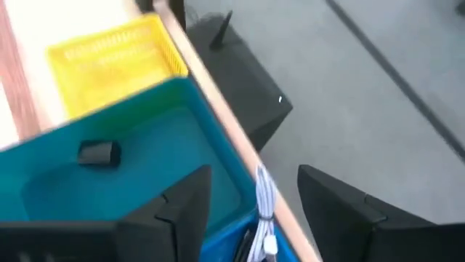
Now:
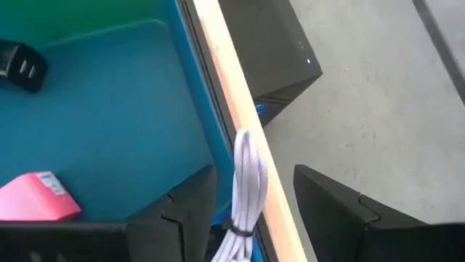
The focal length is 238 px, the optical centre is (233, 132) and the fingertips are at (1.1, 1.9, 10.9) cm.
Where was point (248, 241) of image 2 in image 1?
[271, 223]
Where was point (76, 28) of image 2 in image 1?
[136, 121]
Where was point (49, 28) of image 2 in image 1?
[121, 126]
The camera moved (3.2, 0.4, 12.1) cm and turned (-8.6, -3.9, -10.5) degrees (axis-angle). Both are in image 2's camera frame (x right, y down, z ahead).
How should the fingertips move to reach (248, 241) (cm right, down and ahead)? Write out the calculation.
In image 1: (271, 223)
Lens distortion: small
Without the rotation = (271, 223) rotated by (8.6, 3.9, 10.5) degrees = (272, 191)
Shift in y = 191 - 241 = -50 px
Pixels from centre = 191 - 132 = 59 px
Depth = (focal length * move down - pixels from centre * move ahead) / shift = (238 * 0.4 - 59 * 12.1) / (-50) = (95.2 - 713.9) / (-50) = -618.7 / (-50) = 12.4 cm
Right of the camera = (x - centre x) * depth / focal length = (248 - 233) * 12.4 / 238 = 0.8 cm
Down from the camera = (y - centre y) * depth / focal length = (241 - 132) * 12.4 / 238 = 5.7 cm
Offset = (right, down, depth) - fingertips = (0.8, 5.7, 12.4) - (1.1, 1.9, 10.9) = (-0.3, 3.8, 1.5) cm
Between the fingers? no
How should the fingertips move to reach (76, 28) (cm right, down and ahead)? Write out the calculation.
In image 1: (136, 121)
Lens distortion: small
Without the rotation = (136, 121) rotated by (8.6, 3.9, 10.5) degrees = (159, 69)
Shift in x = 159 - 76 = 83 px
Pixels from centre = 159 - 233 = -74 px
Depth = (focal length * move right - pixels from centre * move ahead) / shift = (238 * 3.2 - (-74) * 12.1) / 83 = (761.6 - (-895.4)) / 83 = 1657 / 83 = 20.0 cm
Right of the camera ~ -13.4 cm
Down from the camera ~ -8.9 cm
Offset = (right, down, depth) - fingertips = (-13.4, -8.9, 20.0) - (1.1, 1.9, 10.9) = (-14.5, -10.8, 9.1) cm
Between the fingers? no
